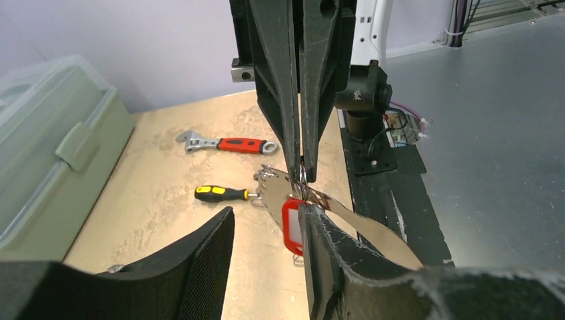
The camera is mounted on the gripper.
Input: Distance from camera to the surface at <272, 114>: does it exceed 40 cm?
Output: nope
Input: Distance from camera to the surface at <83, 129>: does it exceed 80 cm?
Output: nope
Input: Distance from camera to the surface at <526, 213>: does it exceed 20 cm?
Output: yep
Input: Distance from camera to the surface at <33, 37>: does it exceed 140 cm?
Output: nope
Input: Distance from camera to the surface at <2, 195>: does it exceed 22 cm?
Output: yep
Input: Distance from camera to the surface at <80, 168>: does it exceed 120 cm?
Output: nope
